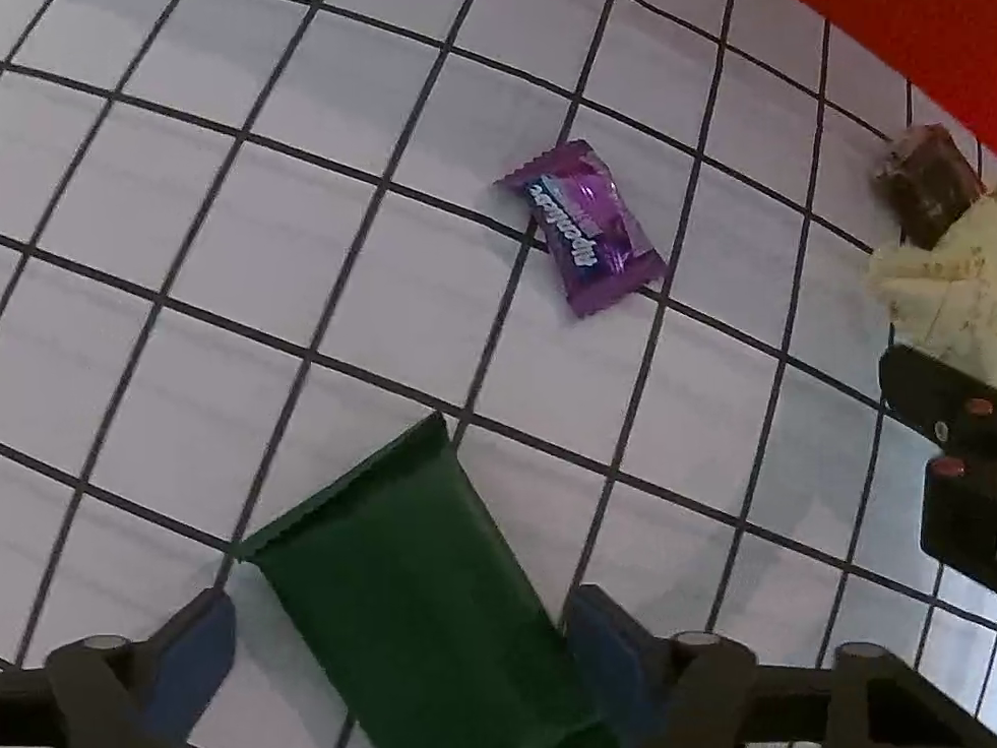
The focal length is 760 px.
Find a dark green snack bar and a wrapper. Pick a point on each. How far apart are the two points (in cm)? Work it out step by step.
Dark green snack bar: at (440, 628), depth ≈ 14.7 cm
Wrapper: at (979, 293), depth ≈ 15.5 cm
Difference in the image plane ≈ 16.2 cm
Depth difference = 15.5 − 14.7 = 0.8 cm
Straight-line distance = √(difference in the image plane² + depth difference²) = √(16.2² + 0.8²) = 16.2 cm
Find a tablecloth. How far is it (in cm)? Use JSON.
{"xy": [2, 201], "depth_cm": 17.0}
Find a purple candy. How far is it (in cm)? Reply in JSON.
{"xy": [587, 227], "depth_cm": 17.4}
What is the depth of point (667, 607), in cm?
17.3
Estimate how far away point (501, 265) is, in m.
0.181
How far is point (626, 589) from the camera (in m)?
0.172
